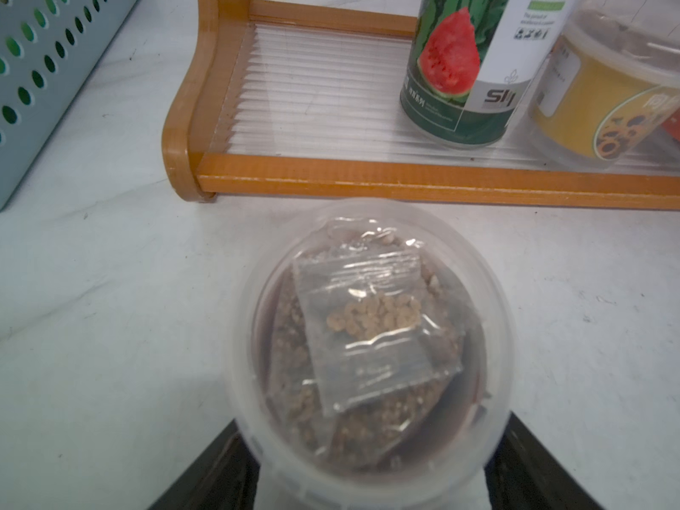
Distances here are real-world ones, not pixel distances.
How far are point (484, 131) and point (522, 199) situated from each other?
4.5 cm

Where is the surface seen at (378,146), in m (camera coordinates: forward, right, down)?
(0.182, 0.025, -0.065)

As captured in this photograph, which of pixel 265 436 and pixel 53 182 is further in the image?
pixel 53 182

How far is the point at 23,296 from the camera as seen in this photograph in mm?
123

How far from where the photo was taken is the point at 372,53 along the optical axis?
0.24m

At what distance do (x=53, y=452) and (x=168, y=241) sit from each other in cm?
8.0

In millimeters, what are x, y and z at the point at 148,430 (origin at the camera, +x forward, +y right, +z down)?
(103, -67, 58)

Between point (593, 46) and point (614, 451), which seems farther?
point (593, 46)

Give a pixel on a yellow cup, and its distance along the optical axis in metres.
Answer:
(621,102), 0.135 metres

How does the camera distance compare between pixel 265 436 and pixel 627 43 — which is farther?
pixel 627 43

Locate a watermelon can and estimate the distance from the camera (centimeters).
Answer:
(457, 74), 14.7 centimeters

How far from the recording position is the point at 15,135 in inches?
5.79

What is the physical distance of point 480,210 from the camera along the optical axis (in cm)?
16.2

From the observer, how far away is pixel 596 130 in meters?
0.15

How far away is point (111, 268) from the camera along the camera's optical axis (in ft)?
0.43

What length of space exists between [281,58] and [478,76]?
15.2 cm

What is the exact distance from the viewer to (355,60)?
0.751 feet

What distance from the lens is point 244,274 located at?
132 mm

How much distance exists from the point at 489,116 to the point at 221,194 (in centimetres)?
15.5
